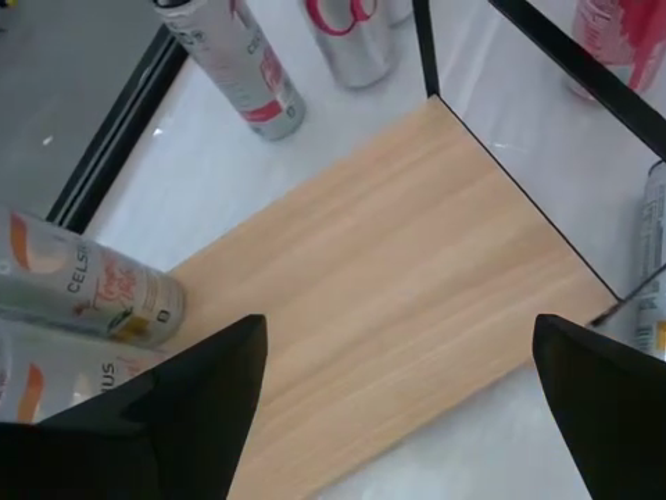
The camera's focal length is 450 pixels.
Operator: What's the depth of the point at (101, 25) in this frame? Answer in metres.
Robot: About 2.146 m
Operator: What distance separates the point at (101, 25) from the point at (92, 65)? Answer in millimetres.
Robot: About 237 mm
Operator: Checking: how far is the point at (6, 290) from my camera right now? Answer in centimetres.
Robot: About 22.0 cm
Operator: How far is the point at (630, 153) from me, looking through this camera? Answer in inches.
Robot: About 12.7 in
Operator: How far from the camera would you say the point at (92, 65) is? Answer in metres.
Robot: About 2.063 m
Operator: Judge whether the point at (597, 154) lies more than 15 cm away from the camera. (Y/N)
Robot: Y
